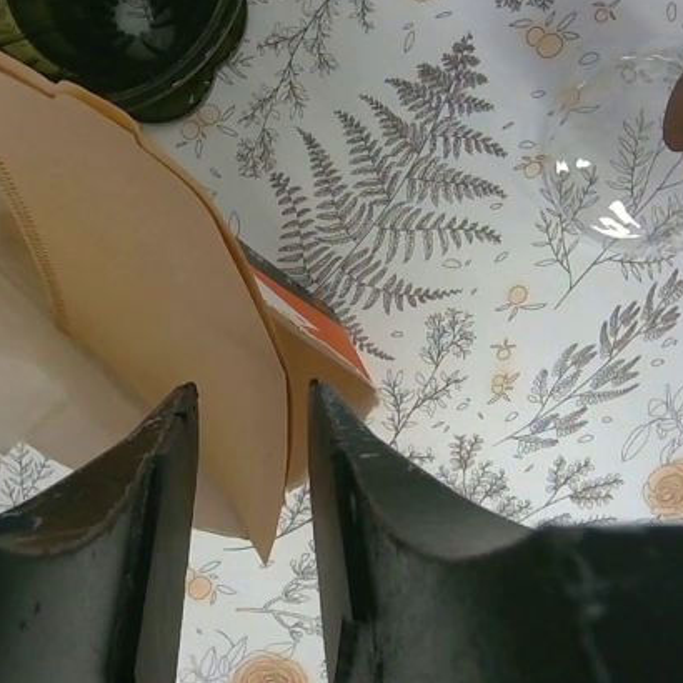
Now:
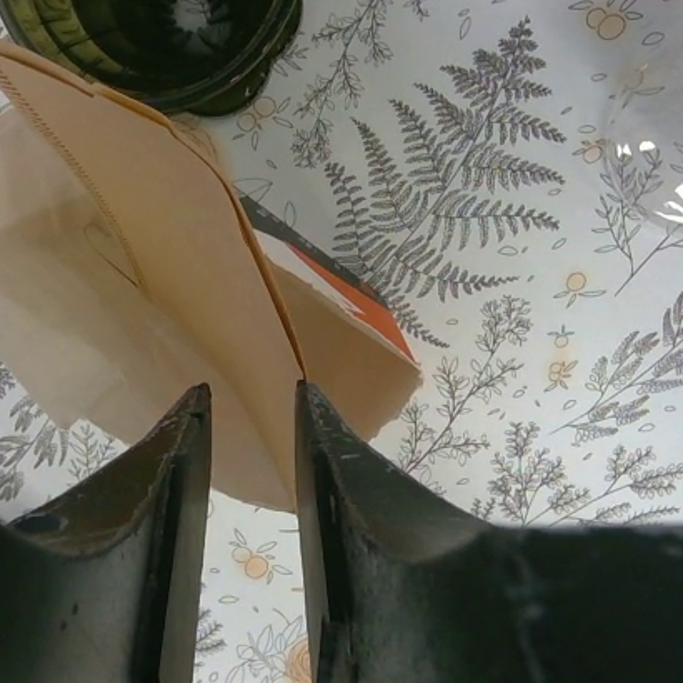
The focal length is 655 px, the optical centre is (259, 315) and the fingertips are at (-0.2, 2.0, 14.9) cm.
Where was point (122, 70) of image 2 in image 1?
[59, 72]
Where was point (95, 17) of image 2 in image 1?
[31, 16]
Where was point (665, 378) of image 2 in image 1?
[602, 390]
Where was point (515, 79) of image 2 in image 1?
[458, 93]
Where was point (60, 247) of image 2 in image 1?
out of view
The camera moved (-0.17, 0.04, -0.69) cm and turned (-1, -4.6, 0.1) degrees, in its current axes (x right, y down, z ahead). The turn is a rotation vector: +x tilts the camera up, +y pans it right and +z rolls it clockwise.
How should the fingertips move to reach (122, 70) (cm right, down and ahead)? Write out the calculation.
Same point in image 1: (59, 72)
Lens distortion: small
Without the rotation = (59, 72) rotated by (1, 4.6, -0.1) degrees = (114, 64)
Parallax in x = 114 - 122 = -8 px, too small to triangulate
Depth by eye ≈ 24.2 cm
Right of the camera = (x - centre x) · depth / focal length = (122 - 259) · 24.2 / 655 = -5.1 cm
Down from the camera = (y - centre y) · depth / focal length = (70 - 315) · 24.2 / 655 = -9.1 cm
From the fingertips = (right, down, depth) - fingertips = (-5.1, -9.1, 24.2) - (-0.2, 2.0, 14.9) = (-4.9, -11.1, 9.3) cm
Between the fingers? no
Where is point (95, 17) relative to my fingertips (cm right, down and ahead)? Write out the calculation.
Same point in image 1: (31, 16)
Lens distortion: small
Without the rotation = (31, 16) rotated by (1, 4.6, -0.1) degrees = (86, 10)
Parallax in x = 86 - 95 = -9 px, too small to triangulate
Depth by eye ≈ 25.1 cm
Right of the camera = (x - centre x) · depth / focal length = (95 - 259) · 25.1 / 655 = -6.3 cm
Down from the camera = (y - centre y) · depth / focal length = (17 - 315) · 25.1 / 655 = -11.4 cm
From the fingertips = (right, down, depth) - fingertips = (-6.3, -11.4, 25.1) - (-0.2, 2.0, 14.9) = (-6.1, -13.4, 10.2) cm
Between the fingers? no
